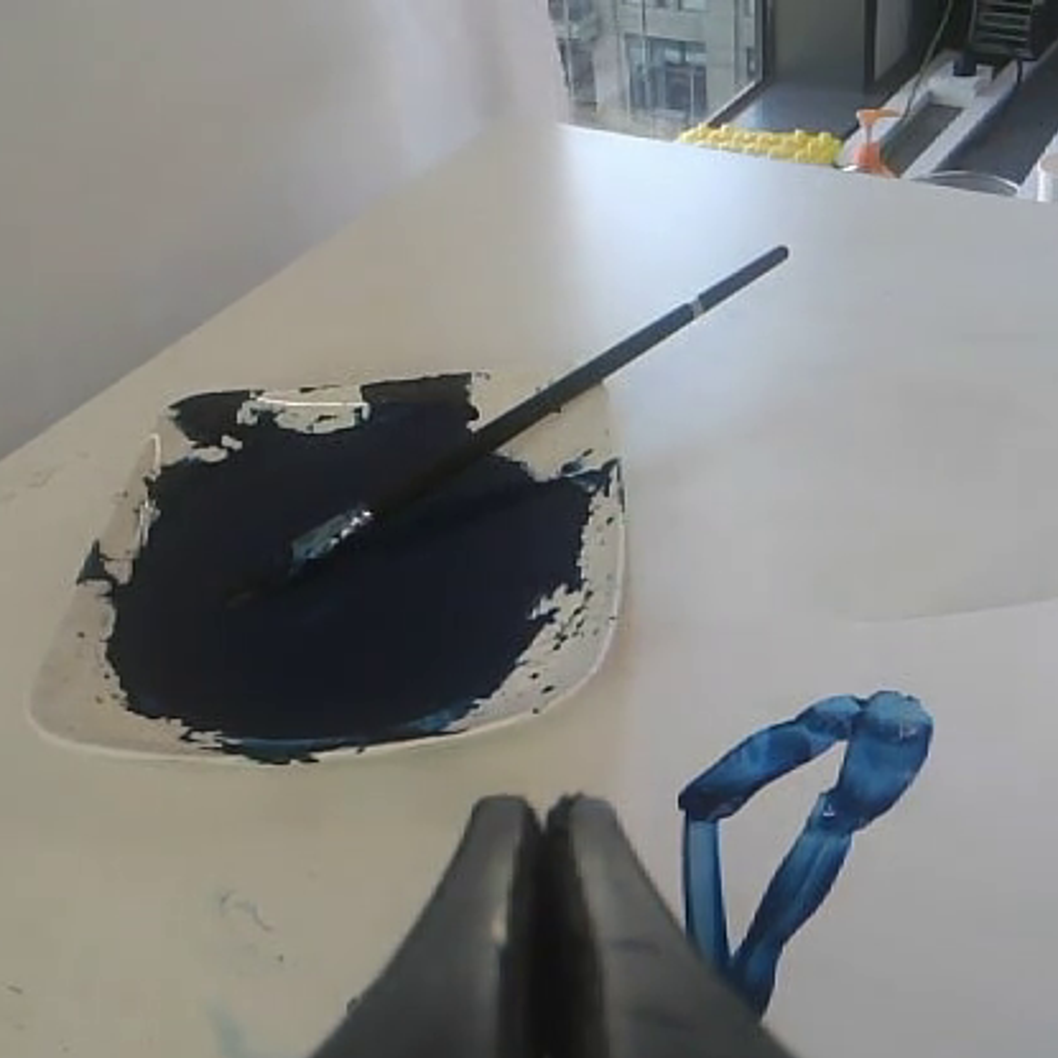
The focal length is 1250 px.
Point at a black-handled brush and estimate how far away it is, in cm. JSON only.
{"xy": [529, 411], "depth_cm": 60.2}
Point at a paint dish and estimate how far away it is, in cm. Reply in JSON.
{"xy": [82, 702], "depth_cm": 48.3}
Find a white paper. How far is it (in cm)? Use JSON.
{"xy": [1013, 970], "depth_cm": 37.1}
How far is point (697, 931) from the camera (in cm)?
39.8
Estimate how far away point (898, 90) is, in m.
2.948
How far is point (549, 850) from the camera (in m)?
0.103
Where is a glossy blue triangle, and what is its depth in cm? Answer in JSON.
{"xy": [806, 827], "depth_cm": 42.1}
